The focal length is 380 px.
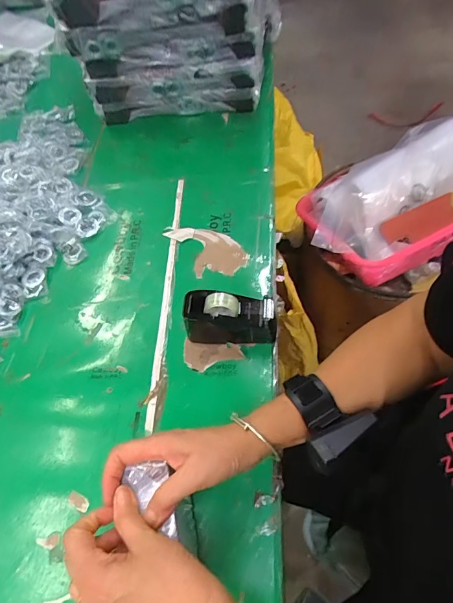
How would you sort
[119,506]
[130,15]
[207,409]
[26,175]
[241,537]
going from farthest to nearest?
[26,175], [130,15], [207,409], [241,537], [119,506]

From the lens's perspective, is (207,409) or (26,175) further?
(26,175)

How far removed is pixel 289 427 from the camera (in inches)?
14.15

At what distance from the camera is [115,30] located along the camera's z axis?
0.594m

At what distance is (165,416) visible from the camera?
0.466 meters

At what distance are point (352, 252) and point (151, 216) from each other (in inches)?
13.30

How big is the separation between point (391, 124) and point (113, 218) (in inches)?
61.34

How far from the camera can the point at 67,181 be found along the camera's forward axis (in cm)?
67.4

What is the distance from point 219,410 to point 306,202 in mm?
470

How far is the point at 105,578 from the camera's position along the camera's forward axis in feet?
0.912

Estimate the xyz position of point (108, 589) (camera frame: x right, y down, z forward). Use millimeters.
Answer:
(-87, 211, 275)

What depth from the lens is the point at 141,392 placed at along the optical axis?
480 millimetres

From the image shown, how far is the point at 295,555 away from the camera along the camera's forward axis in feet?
2.900

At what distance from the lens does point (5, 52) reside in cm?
86.4

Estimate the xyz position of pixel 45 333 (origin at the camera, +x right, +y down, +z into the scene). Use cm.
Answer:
(-25.5, 4.5, 54.3)

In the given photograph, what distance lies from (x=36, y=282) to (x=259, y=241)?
341mm

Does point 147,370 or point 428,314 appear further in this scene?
point 147,370

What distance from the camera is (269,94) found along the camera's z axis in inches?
29.60

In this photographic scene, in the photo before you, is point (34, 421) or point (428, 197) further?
point (428, 197)

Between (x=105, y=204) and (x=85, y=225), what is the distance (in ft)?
0.167

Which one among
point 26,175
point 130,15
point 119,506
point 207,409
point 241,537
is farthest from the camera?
point 26,175

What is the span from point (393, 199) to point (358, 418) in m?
0.479

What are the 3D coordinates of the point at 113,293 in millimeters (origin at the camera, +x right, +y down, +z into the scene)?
(-165, -11, 566)
